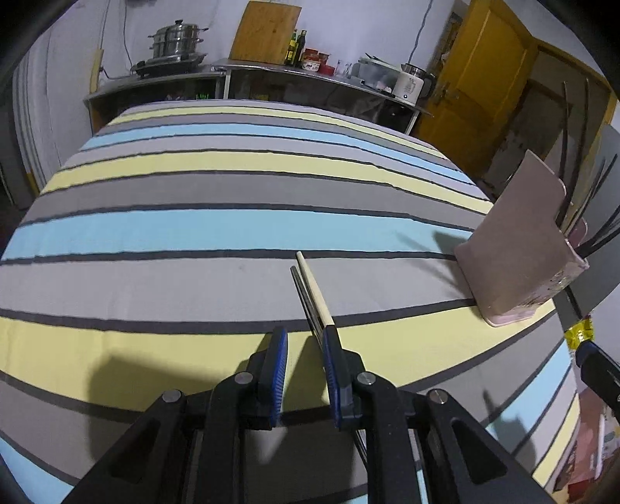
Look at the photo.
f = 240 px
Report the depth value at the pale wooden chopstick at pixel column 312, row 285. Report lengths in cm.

It's 14.5 centimeters away.

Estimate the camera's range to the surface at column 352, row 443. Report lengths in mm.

About 98 millimeters.

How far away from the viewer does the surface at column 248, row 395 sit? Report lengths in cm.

About 7.4 centimeters from the camera.

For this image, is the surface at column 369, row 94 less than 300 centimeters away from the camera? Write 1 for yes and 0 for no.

1

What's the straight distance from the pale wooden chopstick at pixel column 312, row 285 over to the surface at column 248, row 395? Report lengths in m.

0.083 meters

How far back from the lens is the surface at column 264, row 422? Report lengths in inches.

Roughly 2.6 inches.

